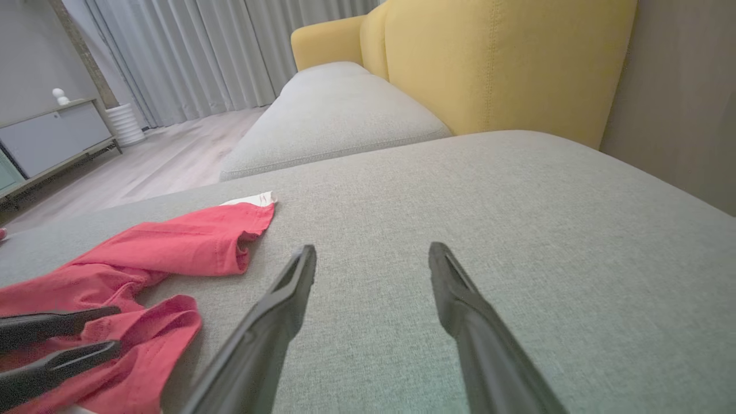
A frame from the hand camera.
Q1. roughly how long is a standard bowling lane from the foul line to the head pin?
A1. about 18 metres, or 60 feet

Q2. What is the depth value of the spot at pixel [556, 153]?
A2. 14 inches

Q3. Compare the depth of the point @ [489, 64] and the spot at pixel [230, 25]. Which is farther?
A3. The spot at pixel [230, 25]

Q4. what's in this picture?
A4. a robot's gripper fingers are over a grey sofa seat with a yellow back, and there's a crumpled red cloth on the left.

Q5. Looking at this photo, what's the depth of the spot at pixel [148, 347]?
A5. 7 inches

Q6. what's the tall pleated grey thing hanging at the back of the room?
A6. it's a curtain.

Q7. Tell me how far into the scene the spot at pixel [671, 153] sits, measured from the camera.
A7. 20 inches

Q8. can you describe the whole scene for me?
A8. it's a close view across a grey and yellow sofa in what looks like a living room, with dark gripper fingers reaching in from the bottom and the left. a red piece of fabric lies rumpled on the seat. behind it there's a pale wooden floor, grey curtains, a low cabinet and a white ribbed pot.

